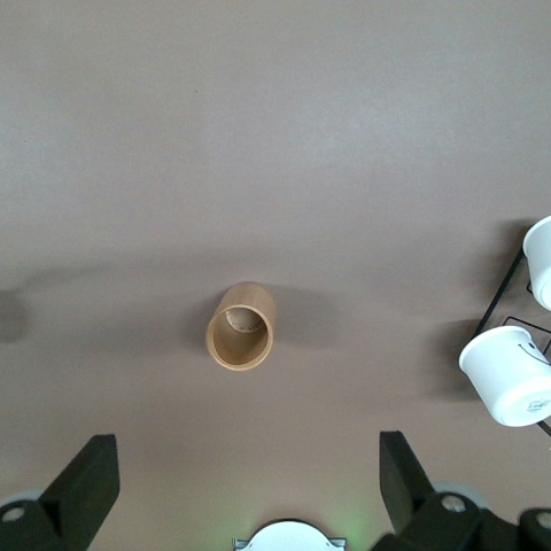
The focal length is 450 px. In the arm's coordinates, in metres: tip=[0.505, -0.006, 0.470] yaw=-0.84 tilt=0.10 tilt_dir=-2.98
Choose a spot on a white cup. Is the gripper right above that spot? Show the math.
White cup: pixel (521, 390)
Going straight down, the gripper lands at: (287, 253)
Gap right in the image ≈ 0.259 m
Gap up in the image ≈ -0.127 m
Image right, in the arm's axes = (cos(yaw), sin(yaw)) = (cos(-0.84), sin(-0.84)) = (0.667, -0.745)
Image up, in the arm's axes = (-sin(yaw), cos(yaw)) = (0.745, 0.667)
Move = gap right · image right + gap up · image up = 0.259 · (0.667, -0.745) + (-0.127) · (0.745, 0.667) = (0.078, -0.278) m
Target = tip + move = (0.505, -0.006) + (0.078, -0.278) = (0.583, -0.284) m
Length of the move = √(0.078² + (-0.278)²) = 0.289 m
Lined up (within 0.02 m)? 0.289 ≥ 0.02, so no
